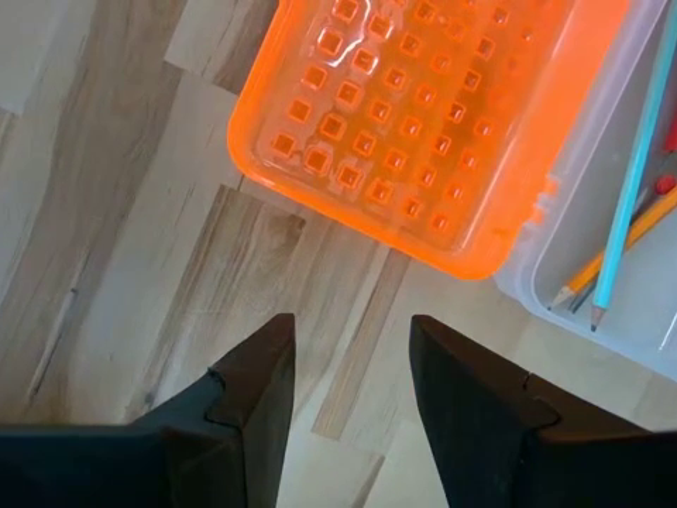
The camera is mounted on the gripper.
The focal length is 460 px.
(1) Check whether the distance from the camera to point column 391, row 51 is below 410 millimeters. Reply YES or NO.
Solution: YES
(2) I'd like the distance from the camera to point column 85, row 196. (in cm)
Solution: 19.6 centimeters
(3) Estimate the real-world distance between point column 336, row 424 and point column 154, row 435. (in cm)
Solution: 21.1 centimeters
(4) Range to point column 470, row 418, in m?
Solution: 0.075 meters
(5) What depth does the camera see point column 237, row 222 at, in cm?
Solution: 21.1 centimeters
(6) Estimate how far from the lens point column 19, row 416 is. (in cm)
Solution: 19.9 centimeters
